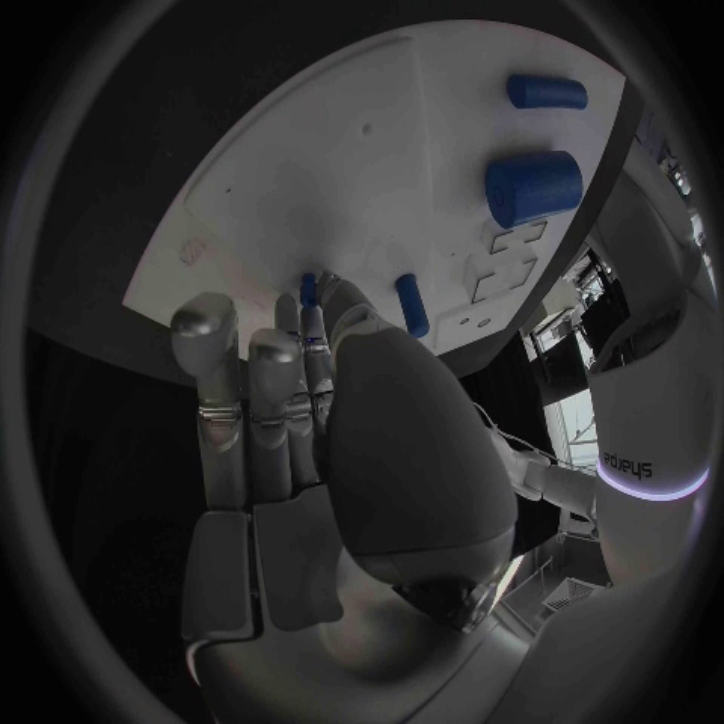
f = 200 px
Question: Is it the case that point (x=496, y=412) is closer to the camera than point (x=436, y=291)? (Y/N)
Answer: N

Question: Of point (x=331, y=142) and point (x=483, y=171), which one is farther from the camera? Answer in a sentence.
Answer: Checking point (x=483, y=171) against point (x=331, y=142), the farther from the camera turns out to be point (x=483, y=171).

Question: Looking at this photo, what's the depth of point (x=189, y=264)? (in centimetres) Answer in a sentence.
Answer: Point (x=189, y=264) sits 9.7 cm from the camera.

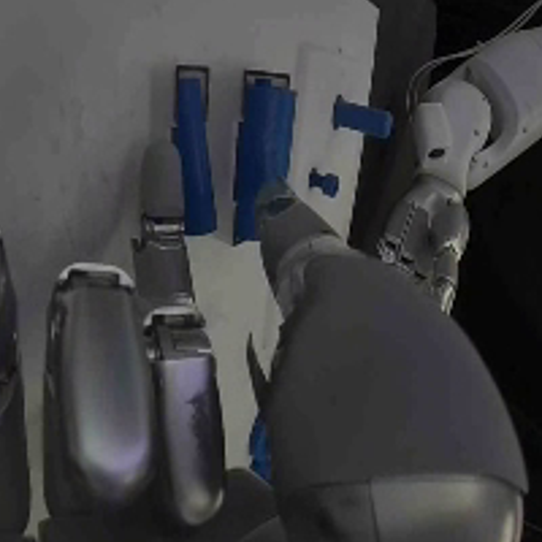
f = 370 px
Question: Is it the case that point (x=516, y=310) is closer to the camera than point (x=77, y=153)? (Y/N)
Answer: N

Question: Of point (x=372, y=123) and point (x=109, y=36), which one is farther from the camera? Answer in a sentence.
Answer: Checking point (x=109, y=36) against point (x=372, y=123), the farther from the camera turns out to be point (x=372, y=123).

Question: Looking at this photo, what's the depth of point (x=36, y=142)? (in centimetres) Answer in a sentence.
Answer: Point (x=36, y=142) sits 9.8 cm from the camera.

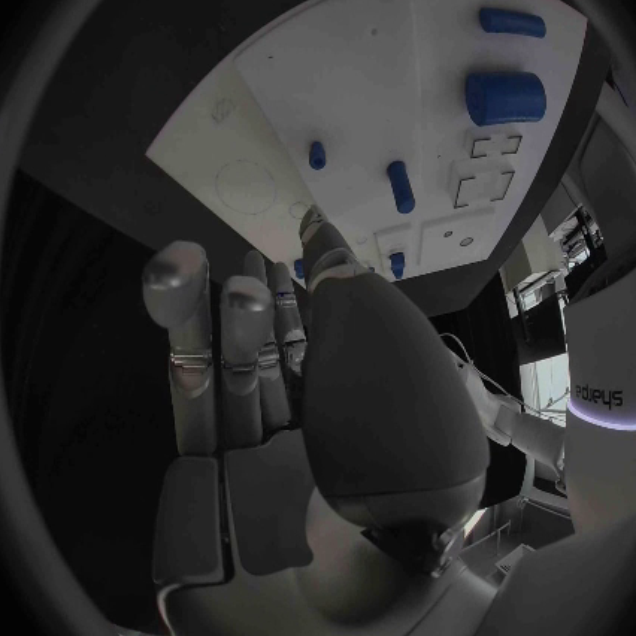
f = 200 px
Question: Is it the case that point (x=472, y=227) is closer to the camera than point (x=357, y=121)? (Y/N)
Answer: N

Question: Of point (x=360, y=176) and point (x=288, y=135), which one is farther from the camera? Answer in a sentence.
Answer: Checking point (x=288, y=135) against point (x=360, y=176), the farther from the camera turns out to be point (x=360, y=176).

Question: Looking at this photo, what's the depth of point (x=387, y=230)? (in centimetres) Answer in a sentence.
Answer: Point (x=387, y=230) sits 24.5 cm from the camera.

